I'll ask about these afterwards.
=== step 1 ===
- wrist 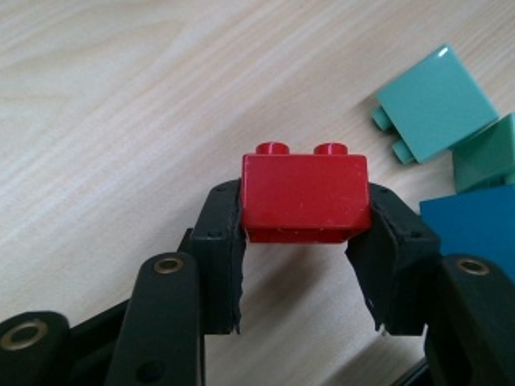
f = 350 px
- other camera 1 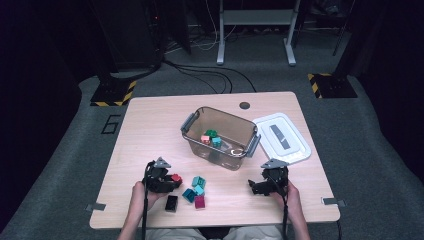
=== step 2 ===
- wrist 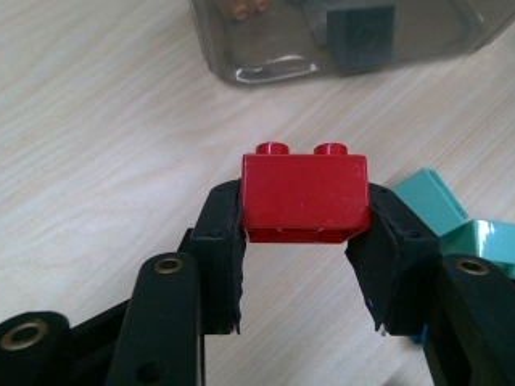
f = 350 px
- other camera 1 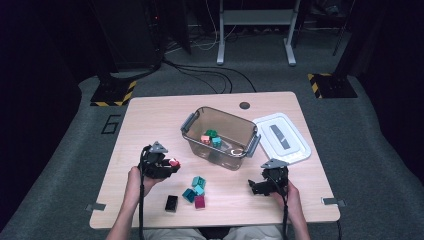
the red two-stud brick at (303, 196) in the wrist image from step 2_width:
2.4cm
